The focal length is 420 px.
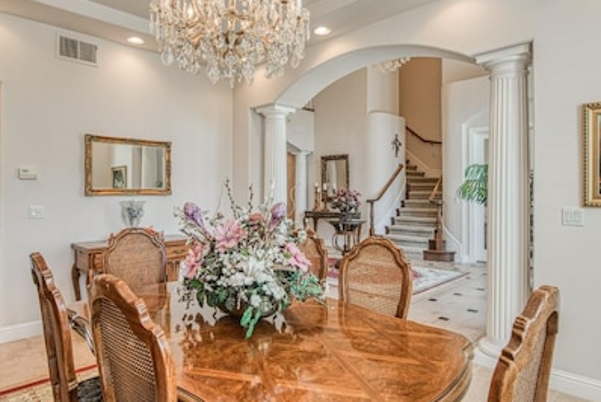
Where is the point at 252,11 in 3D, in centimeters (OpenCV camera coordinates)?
(-28, -110, 238)

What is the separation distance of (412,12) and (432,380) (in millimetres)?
3132

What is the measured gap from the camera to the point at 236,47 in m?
2.53

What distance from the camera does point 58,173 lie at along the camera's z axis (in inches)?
153

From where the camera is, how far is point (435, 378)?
4.51 ft

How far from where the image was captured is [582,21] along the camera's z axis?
2727mm

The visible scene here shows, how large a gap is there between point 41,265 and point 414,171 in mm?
9809

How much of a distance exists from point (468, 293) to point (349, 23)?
12.1 feet

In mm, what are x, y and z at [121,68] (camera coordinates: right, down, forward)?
(-1888, -1391, 4286)

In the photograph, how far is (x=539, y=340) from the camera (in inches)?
43.9

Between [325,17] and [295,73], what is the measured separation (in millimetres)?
861

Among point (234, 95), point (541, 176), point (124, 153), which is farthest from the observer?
point (234, 95)

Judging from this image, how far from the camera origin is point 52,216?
3.86 meters

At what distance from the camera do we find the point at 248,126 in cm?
507

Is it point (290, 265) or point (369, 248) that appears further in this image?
point (369, 248)

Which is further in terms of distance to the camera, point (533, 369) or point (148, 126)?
point (148, 126)

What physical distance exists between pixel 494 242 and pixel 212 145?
130 inches

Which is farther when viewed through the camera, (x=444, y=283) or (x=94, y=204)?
(x=444, y=283)

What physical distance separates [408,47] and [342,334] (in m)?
2.84

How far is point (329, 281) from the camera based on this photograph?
19.7ft

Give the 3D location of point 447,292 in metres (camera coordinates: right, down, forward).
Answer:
(1.91, 1.18, 5.54)

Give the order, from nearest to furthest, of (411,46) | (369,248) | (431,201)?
(369,248) < (411,46) < (431,201)

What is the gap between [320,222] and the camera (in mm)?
9709
